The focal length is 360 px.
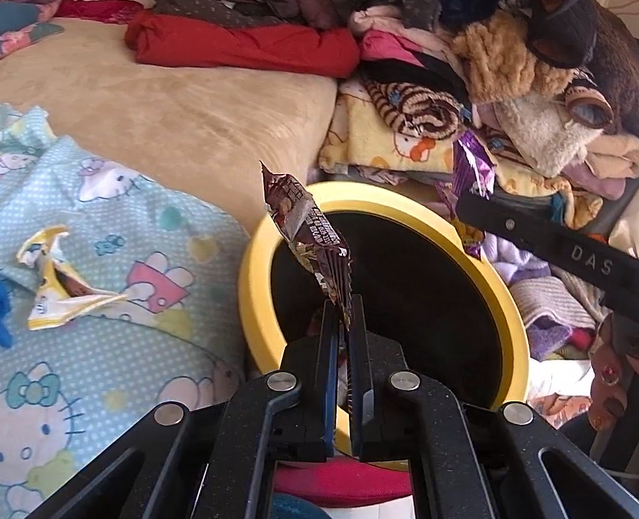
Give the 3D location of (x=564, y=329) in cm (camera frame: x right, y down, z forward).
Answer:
(37.1, 11.7, 45.1)

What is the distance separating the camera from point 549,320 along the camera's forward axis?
18.80 inches

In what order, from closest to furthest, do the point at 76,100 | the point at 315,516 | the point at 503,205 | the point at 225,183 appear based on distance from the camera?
1. the point at 503,205
2. the point at 315,516
3. the point at 225,183
4. the point at 76,100

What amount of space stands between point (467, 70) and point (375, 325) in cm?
61.5

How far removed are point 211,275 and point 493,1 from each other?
2.574ft

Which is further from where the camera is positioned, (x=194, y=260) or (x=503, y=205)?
(x=194, y=260)

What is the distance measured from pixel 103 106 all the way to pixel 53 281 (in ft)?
1.223

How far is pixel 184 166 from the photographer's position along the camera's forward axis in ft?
1.263

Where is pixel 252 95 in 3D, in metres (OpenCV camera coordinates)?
(-0.118, -0.278, 0.562)

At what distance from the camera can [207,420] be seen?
75 millimetres

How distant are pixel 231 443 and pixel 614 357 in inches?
7.46

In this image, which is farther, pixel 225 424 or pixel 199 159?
pixel 199 159

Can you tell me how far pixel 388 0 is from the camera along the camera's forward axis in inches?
24.81

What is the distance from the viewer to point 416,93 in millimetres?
691

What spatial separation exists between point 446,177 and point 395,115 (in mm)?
197

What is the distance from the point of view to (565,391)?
462 mm

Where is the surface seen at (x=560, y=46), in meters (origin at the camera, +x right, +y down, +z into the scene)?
(0.483, -0.417, 0.503)

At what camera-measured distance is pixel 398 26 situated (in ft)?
2.173

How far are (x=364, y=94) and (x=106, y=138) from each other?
0.593 meters

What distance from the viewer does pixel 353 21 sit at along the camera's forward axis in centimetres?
68.7

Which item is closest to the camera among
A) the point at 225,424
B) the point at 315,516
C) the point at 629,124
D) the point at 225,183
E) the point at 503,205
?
the point at 225,424

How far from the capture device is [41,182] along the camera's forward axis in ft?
0.871

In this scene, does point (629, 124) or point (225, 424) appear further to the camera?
point (629, 124)
